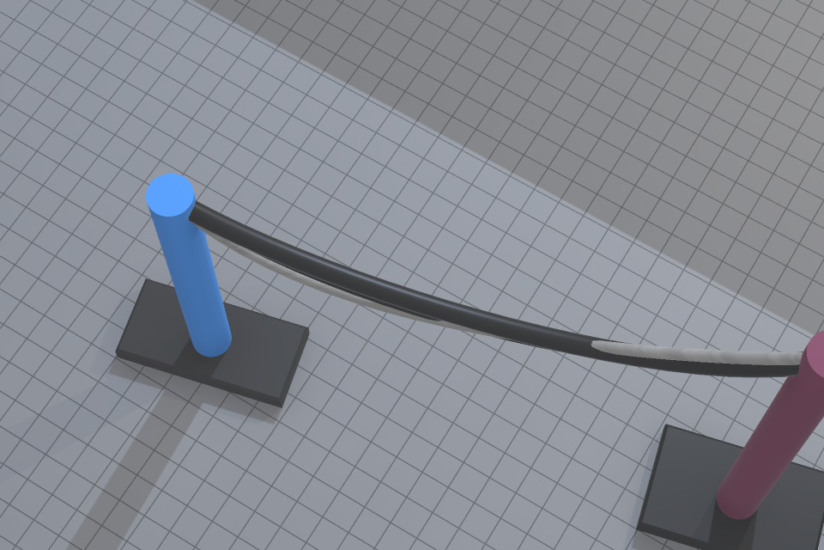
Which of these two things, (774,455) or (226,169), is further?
(226,169)

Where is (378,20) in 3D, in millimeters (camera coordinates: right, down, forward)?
(-24, -187, 1226)

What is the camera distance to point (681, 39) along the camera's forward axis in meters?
1.220

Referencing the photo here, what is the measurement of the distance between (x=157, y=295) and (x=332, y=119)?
18.4 centimetres

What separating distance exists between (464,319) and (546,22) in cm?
37.0

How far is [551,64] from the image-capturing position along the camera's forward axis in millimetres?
1211

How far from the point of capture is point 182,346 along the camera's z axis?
1107mm

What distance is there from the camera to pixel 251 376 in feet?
3.605

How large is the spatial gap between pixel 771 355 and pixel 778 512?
0.244 m

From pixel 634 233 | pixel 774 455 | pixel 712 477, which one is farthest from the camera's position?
pixel 634 233

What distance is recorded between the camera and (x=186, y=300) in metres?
1.017

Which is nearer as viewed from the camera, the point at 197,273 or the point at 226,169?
the point at 197,273

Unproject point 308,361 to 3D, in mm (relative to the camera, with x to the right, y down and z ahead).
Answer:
(-70, 58, 1119)

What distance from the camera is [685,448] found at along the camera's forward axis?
3.545ft

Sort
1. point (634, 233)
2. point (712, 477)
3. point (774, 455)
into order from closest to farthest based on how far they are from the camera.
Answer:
point (774, 455)
point (712, 477)
point (634, 233)

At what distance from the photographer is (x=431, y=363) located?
1.119 m

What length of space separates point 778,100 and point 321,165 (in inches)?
13.09

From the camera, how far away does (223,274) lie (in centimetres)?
114.4

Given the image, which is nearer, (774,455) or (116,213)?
(774,455)

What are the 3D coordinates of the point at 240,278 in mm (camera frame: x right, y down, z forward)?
(-118, 2, 1143)

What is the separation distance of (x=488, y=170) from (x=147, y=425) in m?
0.297

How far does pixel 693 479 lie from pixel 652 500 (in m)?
0.031

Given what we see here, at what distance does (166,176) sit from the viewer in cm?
91.5
